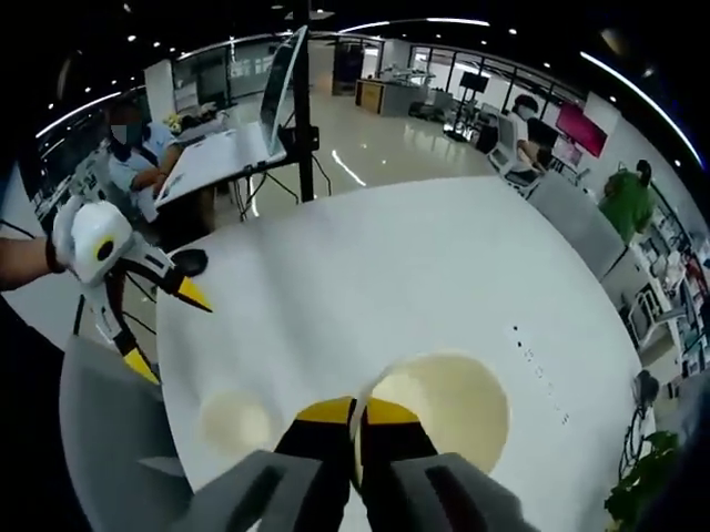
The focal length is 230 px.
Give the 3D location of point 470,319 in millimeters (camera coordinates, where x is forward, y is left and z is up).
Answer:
(368, -198, -60)

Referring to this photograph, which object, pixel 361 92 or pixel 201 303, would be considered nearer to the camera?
pixel 201 303

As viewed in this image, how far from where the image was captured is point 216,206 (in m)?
1.534

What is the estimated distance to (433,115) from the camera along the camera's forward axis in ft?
11.387

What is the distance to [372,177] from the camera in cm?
194.2

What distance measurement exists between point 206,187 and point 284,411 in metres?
0.378

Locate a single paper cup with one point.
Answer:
(444, 405)

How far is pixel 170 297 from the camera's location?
0.337 meters

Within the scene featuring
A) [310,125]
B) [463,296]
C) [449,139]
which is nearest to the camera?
[463,296]

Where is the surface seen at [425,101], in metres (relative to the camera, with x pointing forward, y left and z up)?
(3.262, -1.308, 3.499)

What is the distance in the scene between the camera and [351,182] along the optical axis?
1.860 metres

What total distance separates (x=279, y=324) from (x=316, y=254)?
0.151 m

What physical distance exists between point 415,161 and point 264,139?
2.353 metres

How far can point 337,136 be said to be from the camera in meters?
2.551

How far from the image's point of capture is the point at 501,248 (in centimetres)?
49.2

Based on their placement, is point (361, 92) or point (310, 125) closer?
point (310, 125)

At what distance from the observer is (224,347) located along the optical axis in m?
0.301

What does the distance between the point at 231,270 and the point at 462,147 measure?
3.817 m

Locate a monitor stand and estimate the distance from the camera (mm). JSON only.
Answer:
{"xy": [297, 111], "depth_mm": 396}
